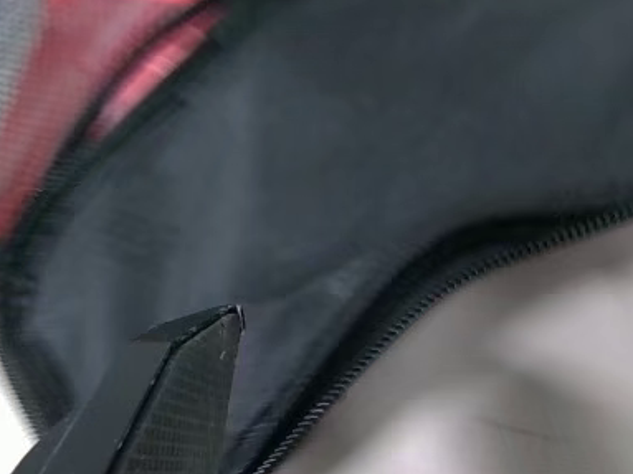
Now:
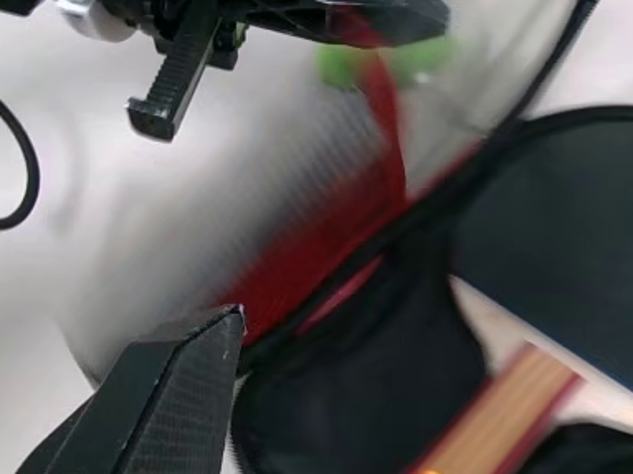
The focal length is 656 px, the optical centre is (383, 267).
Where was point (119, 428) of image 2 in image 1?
on the gripper
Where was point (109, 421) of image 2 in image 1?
on the gripper
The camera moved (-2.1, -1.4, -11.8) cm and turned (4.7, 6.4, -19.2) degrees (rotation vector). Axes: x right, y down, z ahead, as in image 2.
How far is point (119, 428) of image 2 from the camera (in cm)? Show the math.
In image 1: it moves with the camera, so can't triangulate
Estimated depth ≈ 6.7 cm
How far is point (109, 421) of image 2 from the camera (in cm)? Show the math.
In image 1: it moves with the camera, so can't triangulate
Estimated depth ≈ 6.8 cm
